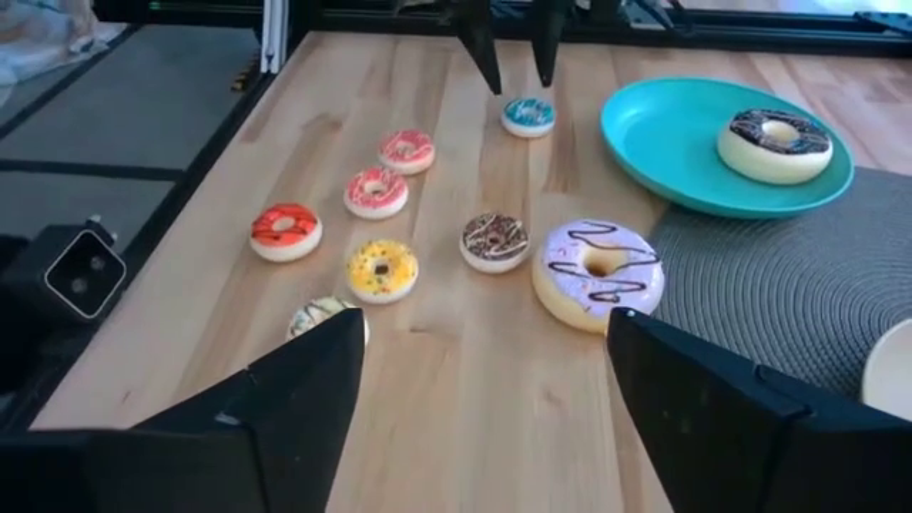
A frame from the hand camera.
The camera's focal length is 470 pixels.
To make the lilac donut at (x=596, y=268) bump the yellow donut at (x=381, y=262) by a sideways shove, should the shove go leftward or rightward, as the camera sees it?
leftward
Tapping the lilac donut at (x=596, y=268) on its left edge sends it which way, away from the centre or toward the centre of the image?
away from the centre
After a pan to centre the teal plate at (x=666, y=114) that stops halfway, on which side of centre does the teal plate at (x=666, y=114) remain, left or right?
right
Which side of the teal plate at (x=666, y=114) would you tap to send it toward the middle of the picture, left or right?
right
